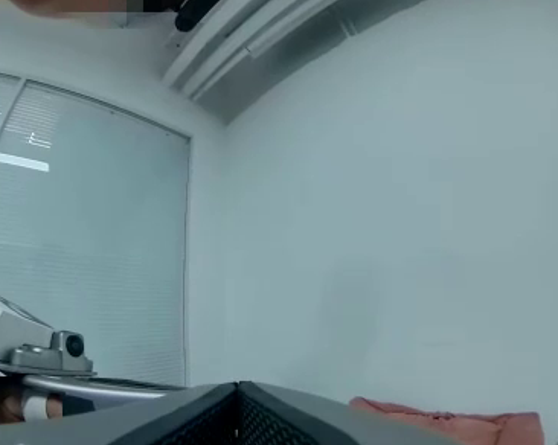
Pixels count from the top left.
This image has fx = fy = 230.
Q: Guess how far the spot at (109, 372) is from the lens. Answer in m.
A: In this image, the depth of the spot at (109, 372) is roughly 0.731 m.
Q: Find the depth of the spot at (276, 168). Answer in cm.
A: The spot at (276, 168) sits 137.8 cm from the camera.
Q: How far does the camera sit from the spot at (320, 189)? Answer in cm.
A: The estimated depth of the spot at (320, 189) from the camera is 115.3 cm.
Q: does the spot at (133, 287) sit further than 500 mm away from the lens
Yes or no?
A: Yes.
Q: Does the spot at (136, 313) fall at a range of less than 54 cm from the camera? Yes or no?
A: No.
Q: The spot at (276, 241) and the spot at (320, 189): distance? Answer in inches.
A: Measured point to point, the spot at (276, 241) and the spot at (320, 189) are 13.9 in apart.
